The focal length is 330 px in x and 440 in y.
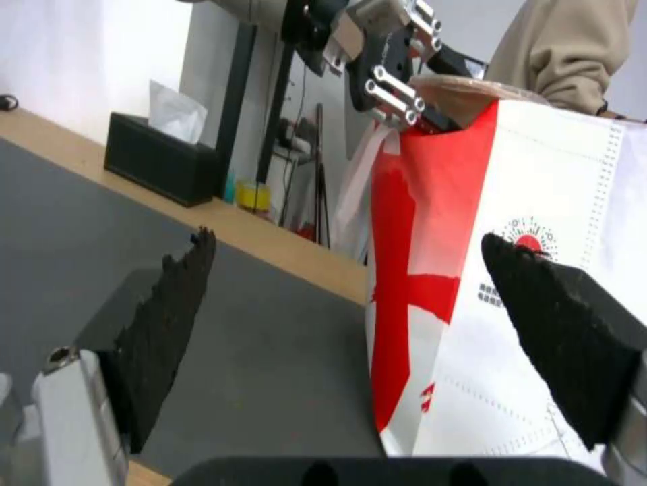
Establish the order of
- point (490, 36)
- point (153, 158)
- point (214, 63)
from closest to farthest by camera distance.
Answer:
point (153, 158) < point (214, 63) < point (490, 36)

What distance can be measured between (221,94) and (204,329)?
754mm

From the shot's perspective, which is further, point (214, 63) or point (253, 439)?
point (214, 63)

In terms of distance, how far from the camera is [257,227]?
79.0cm

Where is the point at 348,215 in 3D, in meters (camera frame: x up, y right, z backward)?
(0.022, 0.025, -0.354)

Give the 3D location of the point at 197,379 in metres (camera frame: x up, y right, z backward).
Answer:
(-0.108, -0.134, -0.343)

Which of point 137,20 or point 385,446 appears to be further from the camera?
point 137,20

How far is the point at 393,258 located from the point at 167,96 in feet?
2.08

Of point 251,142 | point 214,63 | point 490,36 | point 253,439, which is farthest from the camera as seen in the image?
point 490,36

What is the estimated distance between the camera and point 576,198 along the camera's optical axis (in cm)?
26.3

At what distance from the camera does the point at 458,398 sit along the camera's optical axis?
29.8 cm

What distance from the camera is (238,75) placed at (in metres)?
0.94

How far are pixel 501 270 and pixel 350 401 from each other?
0.33 m

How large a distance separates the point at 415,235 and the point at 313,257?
0.47 metres

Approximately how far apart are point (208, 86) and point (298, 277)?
0.57m

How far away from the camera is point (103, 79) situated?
33.29 inches

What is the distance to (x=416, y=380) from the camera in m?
0.30

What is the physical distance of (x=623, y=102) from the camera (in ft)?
8.28

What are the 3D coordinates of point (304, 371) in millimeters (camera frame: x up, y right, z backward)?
(-125, -27, -424)

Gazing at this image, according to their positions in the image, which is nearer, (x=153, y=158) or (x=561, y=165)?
(x=561, y=165)

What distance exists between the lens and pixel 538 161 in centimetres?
26.2

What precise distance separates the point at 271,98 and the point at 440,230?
1.25m

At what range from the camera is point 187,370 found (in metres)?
0.35
